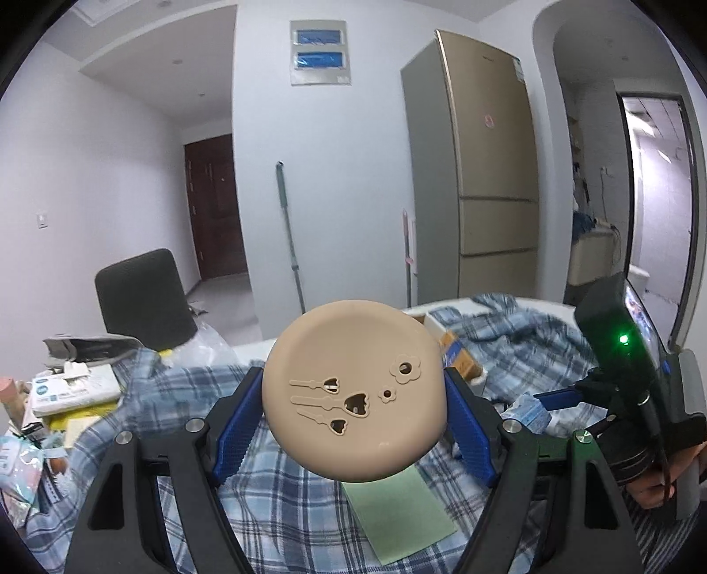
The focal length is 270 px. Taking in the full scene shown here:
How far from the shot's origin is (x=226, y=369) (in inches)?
12.79

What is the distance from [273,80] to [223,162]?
277.6 centimetres

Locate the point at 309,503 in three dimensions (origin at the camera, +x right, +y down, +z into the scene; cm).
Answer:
(-3.9, 18.6, 19.3)

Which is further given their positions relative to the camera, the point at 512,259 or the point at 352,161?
the point at 352,161

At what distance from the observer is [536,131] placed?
43.74 inches

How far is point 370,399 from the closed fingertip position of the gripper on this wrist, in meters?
0.032

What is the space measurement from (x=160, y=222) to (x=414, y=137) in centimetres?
279.6

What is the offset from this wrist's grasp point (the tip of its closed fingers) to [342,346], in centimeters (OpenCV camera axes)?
(-0.4, -1.5, -1.9)

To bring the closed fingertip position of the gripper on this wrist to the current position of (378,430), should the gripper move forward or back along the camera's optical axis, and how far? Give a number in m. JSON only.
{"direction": "back", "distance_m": 0.040}

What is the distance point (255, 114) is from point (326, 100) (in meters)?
0.381

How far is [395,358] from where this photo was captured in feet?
0.357

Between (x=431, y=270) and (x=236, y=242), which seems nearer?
(x=431, y=270)

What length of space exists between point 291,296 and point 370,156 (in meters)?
0.880

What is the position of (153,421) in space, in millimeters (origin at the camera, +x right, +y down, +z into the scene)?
(-217, 134, 212)

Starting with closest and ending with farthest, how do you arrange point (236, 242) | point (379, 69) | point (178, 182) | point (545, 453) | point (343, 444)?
point (545, 453) → point (343, 444) → point (379, 69) → point (178, 182) → point (236, 242)

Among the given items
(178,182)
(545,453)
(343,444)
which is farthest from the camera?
(178,182)

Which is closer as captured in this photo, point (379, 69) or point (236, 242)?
point (379, 69)

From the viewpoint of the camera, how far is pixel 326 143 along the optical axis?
124.3 centimetres

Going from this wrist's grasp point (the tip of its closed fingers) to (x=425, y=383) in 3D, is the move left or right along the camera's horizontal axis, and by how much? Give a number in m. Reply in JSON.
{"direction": "right", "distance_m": 0.029}

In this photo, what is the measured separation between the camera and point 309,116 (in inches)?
46.11

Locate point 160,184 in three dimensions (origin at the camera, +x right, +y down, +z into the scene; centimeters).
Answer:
(-226.8, -134.0, 238.7)

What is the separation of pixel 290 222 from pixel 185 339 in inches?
30.18

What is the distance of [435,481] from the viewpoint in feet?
0.661

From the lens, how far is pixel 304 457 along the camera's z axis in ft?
0.284

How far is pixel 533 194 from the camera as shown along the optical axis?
1.059 metres

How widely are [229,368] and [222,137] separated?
4103 millimetres

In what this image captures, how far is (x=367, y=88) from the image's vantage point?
3.849 feet
